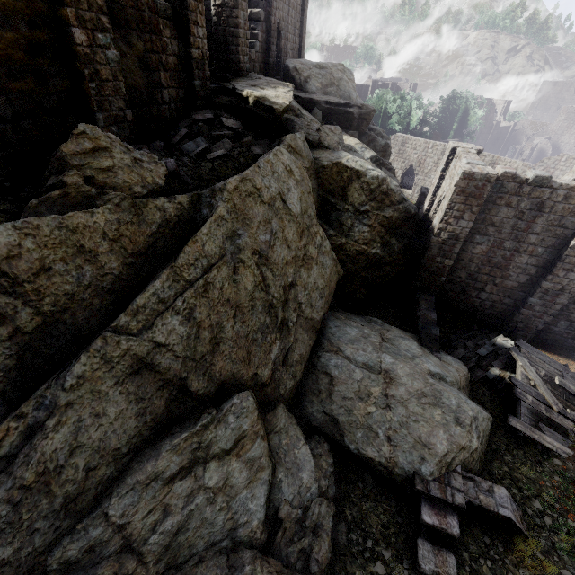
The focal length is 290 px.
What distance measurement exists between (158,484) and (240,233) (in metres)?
5.81

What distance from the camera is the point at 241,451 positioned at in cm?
646

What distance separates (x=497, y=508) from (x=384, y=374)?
13.8 feet

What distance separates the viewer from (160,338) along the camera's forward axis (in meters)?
5.75

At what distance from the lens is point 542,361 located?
11781mm

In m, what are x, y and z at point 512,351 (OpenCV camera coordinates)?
(9.01, 2.57, 11.52)

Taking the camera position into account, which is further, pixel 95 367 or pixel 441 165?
pixel 441 165

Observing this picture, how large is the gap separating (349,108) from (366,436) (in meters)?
19.9

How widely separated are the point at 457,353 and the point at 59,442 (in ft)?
46.8

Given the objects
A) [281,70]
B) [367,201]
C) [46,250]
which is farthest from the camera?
[281,70]

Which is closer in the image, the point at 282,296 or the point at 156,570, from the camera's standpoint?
the point at 156,570

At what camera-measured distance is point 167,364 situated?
5.88m

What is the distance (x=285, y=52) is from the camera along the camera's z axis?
72.6 feet

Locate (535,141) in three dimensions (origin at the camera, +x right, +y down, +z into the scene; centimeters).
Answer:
(5341, -3139, 6181)

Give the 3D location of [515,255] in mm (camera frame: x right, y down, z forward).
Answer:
(10311, -1444, 13016)

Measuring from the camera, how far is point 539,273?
43.0 feet

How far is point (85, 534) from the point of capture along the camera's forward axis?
456cm

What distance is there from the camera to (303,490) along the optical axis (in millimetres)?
7086

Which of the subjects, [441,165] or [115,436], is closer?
[115,436]

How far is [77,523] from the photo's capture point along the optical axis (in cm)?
458

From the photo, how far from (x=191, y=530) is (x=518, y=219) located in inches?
605

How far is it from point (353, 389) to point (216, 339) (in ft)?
17.1

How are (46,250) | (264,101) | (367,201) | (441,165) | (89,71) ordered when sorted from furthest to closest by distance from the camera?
(441,165) → (367,201) → (264,101) → (89,71) → (46,250)
